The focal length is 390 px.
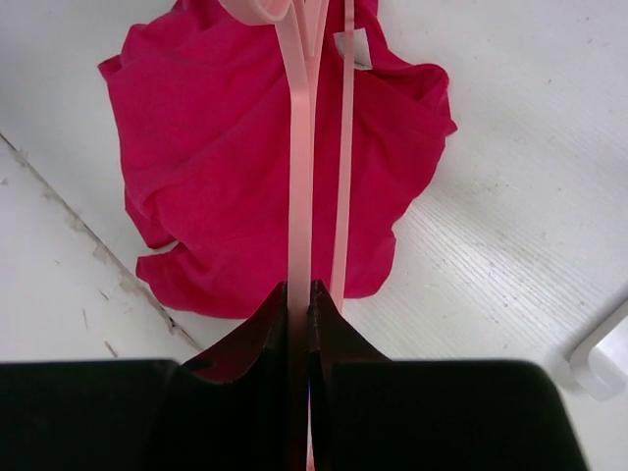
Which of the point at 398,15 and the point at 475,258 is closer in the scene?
the point at 475,258

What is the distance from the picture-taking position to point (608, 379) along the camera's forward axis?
253 millimetres

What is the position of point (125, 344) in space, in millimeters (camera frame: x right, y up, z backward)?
(-161, -90, -325)

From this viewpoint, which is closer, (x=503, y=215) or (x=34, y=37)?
(x=503, y=215)

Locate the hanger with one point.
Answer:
(299,148)

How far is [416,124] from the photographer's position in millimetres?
288

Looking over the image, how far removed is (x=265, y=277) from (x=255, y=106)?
126mm

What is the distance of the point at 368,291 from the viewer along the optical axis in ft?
0.971

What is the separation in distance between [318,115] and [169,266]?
0.167 meters

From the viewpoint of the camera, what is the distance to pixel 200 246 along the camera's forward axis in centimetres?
28.8

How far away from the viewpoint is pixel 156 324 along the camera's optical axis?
32.3cm

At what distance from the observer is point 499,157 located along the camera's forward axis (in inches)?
11.89

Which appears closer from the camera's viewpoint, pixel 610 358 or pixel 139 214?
pixel 610 358

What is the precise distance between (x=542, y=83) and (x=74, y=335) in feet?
1.444

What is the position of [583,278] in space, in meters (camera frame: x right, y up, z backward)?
(0.199, -0.030, -0.285)

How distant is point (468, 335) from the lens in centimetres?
29.2

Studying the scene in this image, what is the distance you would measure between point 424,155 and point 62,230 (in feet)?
1.044

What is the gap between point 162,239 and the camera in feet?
1.015
